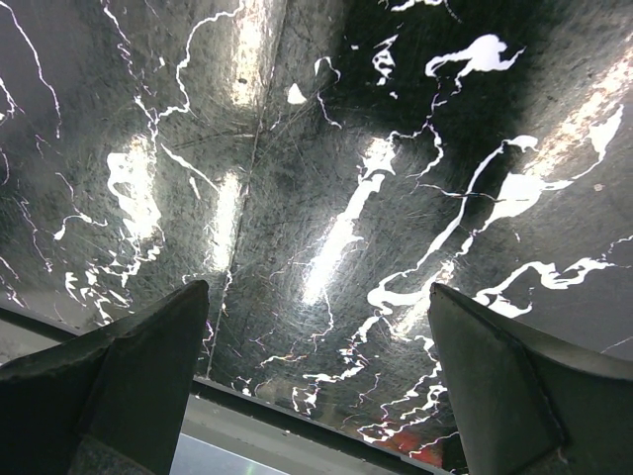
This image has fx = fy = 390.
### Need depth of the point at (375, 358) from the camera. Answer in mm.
222 mm

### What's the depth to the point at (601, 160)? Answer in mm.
113 mm

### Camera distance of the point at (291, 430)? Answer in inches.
13 in

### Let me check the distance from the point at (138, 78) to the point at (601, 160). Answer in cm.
15 cm

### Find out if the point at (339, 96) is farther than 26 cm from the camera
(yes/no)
no

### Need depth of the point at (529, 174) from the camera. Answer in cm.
12 cm

